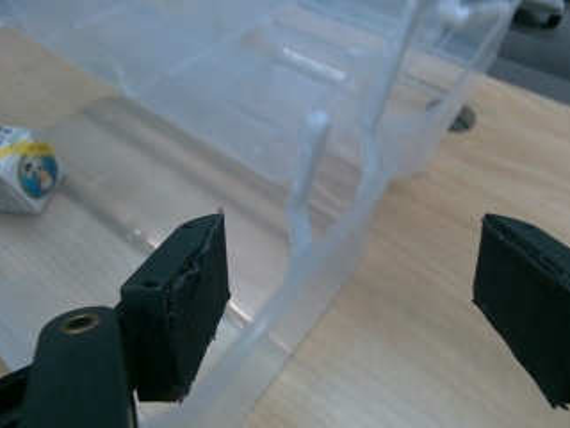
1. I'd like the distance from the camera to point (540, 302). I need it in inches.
I'd estimate 2.8 inches.
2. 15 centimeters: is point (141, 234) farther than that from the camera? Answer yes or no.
Yes.
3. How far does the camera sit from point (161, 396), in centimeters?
The depth is 7.3 centimeters.
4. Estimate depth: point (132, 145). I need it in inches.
That's 13.8 inches.
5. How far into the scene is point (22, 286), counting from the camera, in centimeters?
27.3 centimeters.
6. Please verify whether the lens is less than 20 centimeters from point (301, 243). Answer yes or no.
No.
